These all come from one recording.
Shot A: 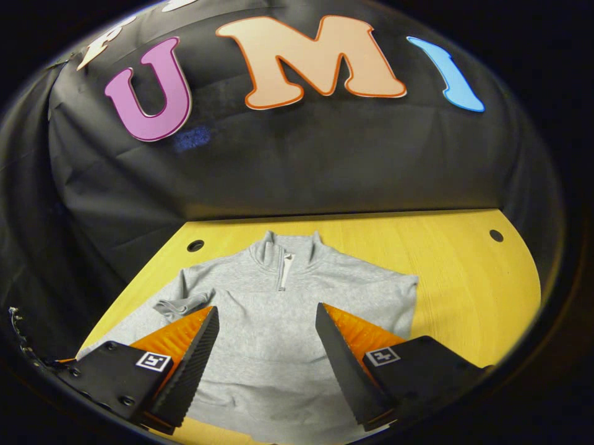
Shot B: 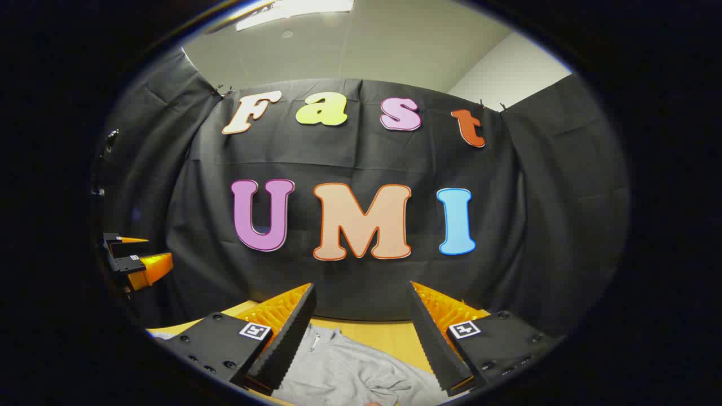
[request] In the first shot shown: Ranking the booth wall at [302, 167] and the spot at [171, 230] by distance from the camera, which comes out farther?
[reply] The spot at [171, 230] is more distant.
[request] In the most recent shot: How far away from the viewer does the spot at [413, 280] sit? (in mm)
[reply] Somewhere near 628 millimeters.
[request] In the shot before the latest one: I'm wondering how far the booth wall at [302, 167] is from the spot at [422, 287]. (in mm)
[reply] They're about 391 millimeters apart.
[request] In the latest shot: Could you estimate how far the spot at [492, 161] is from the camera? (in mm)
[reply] Estimated at 793 millimeters.
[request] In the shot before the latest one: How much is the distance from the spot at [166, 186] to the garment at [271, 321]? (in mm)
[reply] Somewhere around 489 millimeters.
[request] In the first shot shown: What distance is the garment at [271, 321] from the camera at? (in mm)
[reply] 275 millimeters, roughly.
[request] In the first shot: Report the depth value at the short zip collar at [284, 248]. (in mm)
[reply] About 438 millimeters.
